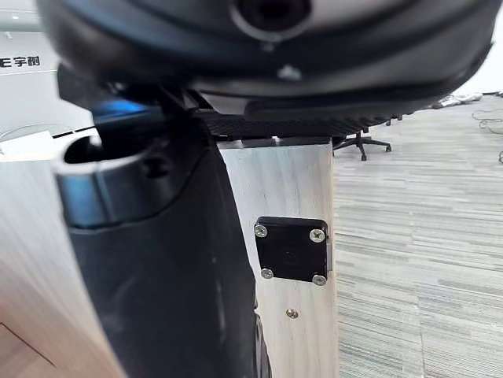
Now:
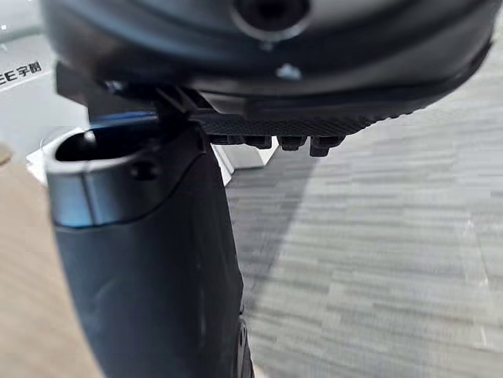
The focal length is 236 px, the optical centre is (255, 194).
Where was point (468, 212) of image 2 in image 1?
[404, 297]
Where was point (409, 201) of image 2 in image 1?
[353, 274]
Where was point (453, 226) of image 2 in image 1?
[389, 309]
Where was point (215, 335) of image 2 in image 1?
on the gripper
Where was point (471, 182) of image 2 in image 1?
[411, 268]
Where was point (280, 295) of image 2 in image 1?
hidden
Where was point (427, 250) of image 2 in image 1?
[361, 330]
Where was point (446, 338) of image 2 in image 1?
out of view
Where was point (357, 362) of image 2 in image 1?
out of view
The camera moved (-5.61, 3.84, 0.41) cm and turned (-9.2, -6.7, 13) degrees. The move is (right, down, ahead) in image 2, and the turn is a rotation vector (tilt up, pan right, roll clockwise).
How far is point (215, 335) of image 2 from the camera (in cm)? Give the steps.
Match in image 1: it moves with the camera, so can't triangulate
Depth ≈ 6.4 cm
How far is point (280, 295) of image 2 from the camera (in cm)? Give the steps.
Match in image 1: hidden, so can't triangulate
Depth ≈ 96.8 cm
